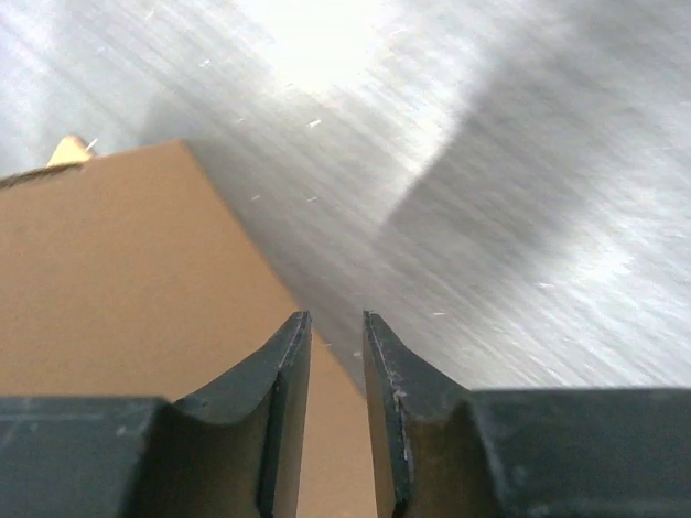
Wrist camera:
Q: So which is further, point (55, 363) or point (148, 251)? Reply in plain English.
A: Point (148, 251) sits farther back.
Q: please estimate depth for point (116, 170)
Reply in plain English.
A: Looks like 18.0 centimeters.
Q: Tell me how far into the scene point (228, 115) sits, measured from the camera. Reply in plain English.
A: Maybe 20.5 centimeters.
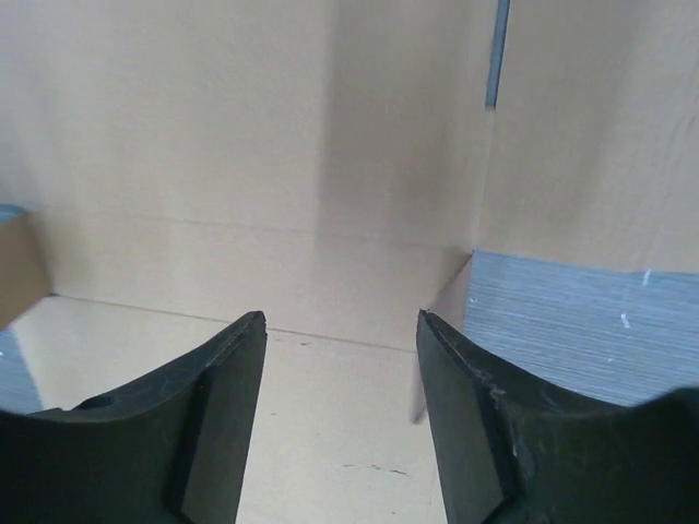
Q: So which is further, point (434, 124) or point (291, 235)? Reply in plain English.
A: Point (291, 235) sits farther back.
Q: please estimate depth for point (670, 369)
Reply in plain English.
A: Looks like 19.4 centimeters.
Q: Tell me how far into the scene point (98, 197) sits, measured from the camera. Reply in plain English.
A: Maybe 23.4 centimeters.
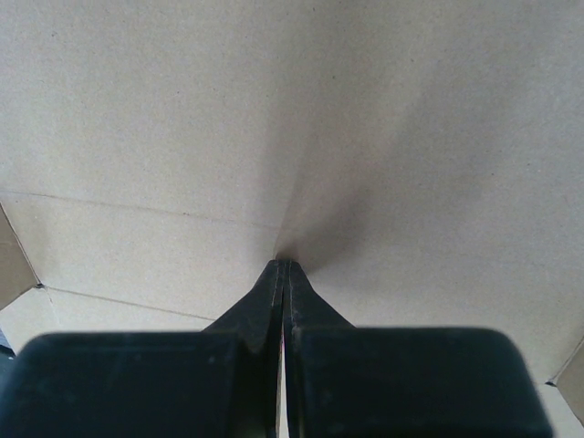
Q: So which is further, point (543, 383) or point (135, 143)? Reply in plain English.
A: Point (543, 383) sits farther back.
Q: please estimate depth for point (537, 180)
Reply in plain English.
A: Looks like 10.9 centimeters.
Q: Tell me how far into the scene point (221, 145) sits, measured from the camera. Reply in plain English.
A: Maybe 12.5 centimeters.
